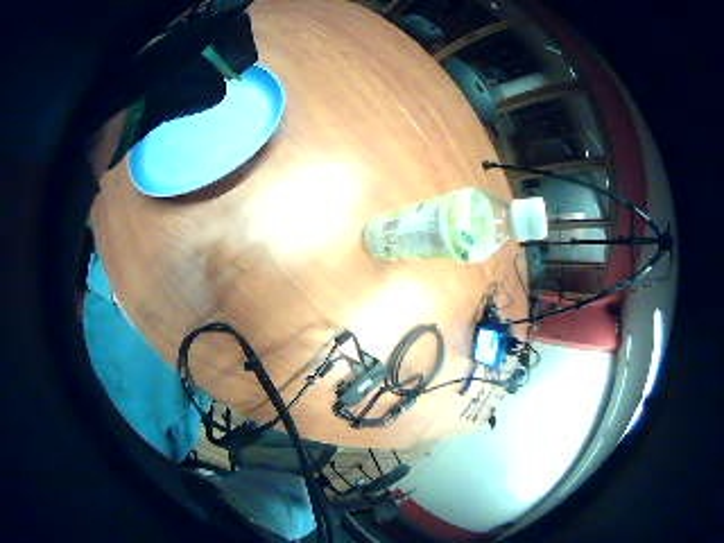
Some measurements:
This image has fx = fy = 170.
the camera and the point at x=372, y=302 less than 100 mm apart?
no
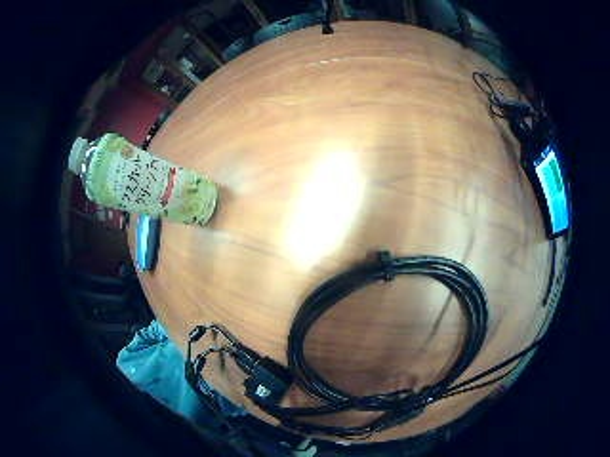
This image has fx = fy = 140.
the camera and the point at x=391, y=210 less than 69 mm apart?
no
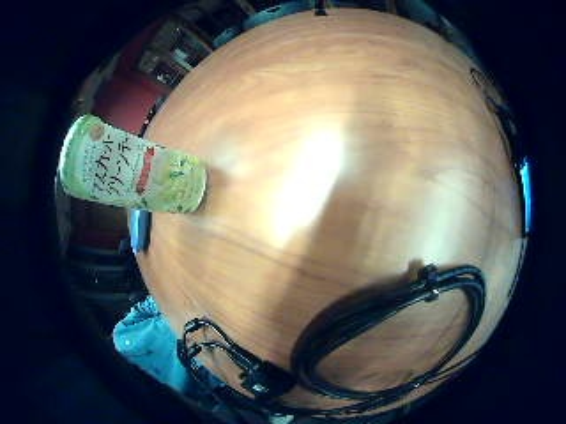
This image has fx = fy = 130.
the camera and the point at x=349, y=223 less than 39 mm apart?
no
